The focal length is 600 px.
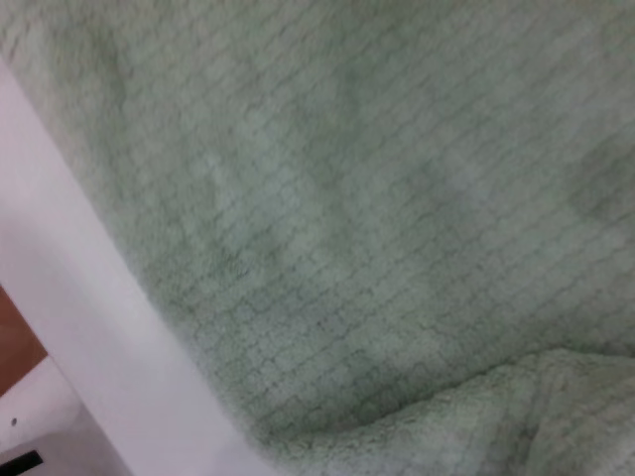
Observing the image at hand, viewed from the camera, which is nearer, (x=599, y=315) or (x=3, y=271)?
(x=599, y=315)

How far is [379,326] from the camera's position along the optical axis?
9.62 inches

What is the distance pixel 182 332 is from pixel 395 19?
0.517ft

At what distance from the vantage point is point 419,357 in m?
0.24

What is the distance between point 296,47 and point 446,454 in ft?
0.57

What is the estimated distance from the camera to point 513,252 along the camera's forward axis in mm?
241

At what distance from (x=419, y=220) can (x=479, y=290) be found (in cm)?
3.7

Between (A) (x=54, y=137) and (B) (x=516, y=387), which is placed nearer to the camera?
(B) (x=516, y=387)

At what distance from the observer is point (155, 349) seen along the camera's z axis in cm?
26.2

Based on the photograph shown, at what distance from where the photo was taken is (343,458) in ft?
0.77

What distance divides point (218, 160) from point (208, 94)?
2.8 cm

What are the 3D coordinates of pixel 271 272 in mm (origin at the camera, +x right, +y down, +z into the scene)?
(-22, 14, 251)

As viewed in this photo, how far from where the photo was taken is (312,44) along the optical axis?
25.1 cm

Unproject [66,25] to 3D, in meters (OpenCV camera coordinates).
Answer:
(-0.109, -0.091, 0.256)

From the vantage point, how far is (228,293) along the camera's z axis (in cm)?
25.2

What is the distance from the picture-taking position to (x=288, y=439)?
24.5 cm

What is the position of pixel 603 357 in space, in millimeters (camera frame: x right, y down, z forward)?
(107, 45, 231)

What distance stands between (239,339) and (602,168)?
6.35 inches

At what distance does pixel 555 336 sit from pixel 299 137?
0.13 m

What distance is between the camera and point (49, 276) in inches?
10.57
